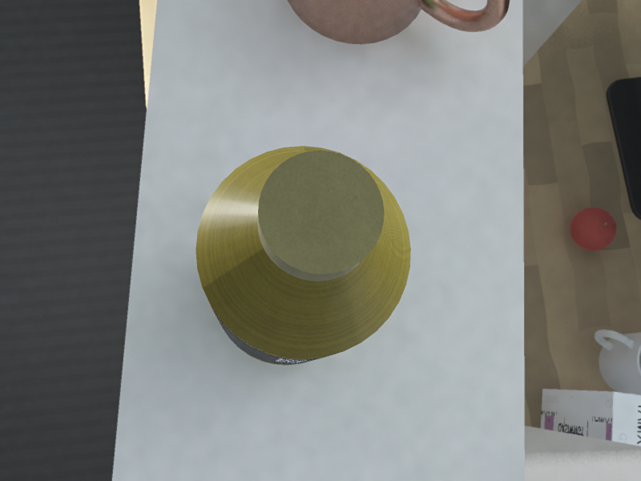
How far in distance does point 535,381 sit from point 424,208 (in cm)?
75.0

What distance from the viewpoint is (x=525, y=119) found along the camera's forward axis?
1109mm

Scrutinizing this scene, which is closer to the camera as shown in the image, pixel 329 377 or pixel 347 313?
pixel 347 313

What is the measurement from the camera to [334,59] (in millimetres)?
374

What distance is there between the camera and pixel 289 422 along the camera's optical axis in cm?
34.0

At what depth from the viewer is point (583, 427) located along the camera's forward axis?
2.947 feet

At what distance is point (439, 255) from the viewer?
36.1 cm

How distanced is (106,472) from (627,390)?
1.125m

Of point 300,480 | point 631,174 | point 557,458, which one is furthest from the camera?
point 631,174

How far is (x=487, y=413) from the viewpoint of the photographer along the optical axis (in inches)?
13.76

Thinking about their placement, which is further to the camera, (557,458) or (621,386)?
(621,386)

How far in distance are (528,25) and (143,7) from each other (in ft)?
1.780

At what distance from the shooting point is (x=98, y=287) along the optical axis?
1.706m

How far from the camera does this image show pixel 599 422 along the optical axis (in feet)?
2.821

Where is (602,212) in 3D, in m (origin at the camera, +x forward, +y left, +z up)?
(1.039, -0.392, 0.040)

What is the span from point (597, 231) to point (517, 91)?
2.329 ft

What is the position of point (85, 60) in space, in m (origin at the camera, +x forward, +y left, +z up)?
(1.799, 0.566, 0.433)
